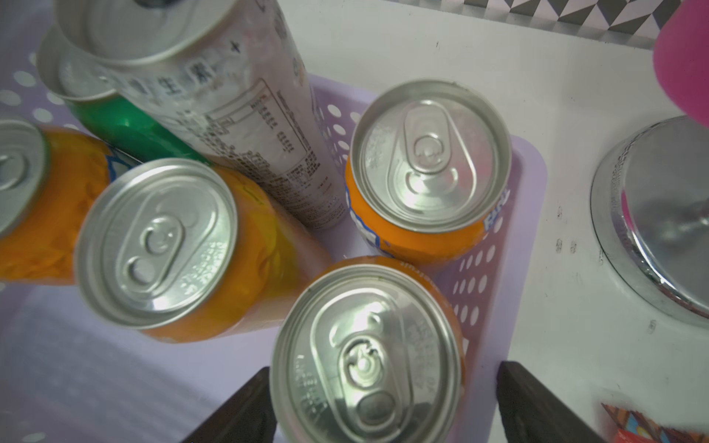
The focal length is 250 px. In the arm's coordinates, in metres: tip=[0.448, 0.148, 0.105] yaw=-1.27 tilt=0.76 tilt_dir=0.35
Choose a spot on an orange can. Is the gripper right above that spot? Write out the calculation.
Orange can: at (368, 346)
Spot straight below the gripper: (385, 374)
Error right in the image ≈ -0.004 m
Error up in the image ≈ 0.013 m
Image right, in the arm's axes = (cos(yaw), sin(yaw)) = (cos(-1.27), sin(-1.27)) = (0.296, -0.955)
Image up, in the arm's axes = (-sin(yaw), cos(yaw)) = (0.955, 0.296)
Move = error right · image right + error up · image up = -0.004 · (0.296, -0.955) + 0.013 · (0.955, 0.296) = (0.011, 0.008) m
Goal = tip + move = (0.448, 0.148) + (0.011, 0.008) = (0.459, 0.156) m
Distance to move = √(0.011² + 0.008²) = 0.014 m
Lined up (within 0.02 m)? 0.014 < 0.02, so yes
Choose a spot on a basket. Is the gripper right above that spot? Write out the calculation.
Basket: at (525, 183)
Spot straight below the gripper: (385, 374)
Error right in the image ≈ 0.071 m
Error up in the image ≈ 0.080 m
Image right, in the arm's axes = (cos(yaw), sin(yaw)) = (cos(-1.27), sin(-1.27)) = (0.296, -0.955)
Image up, in the arm's axes = (-sin(yaw), cos(yaw)) = (0.955, 0.296)
Move = error right · image right + error up · image up = 0.071 · (0.296, -0.955) + 0.080 · (0.955, 0.296) = (0.097, -0.044) m
Goal = tip + move = (0.448, 0.148) + (0.097, -0.044) = (0.545, 0.104) m
Distance to move = √(0.097² + (-0.044)²) = 0.107 m
Lined up (within 0.02 m)? 0.107 ≥ 0.02, so no
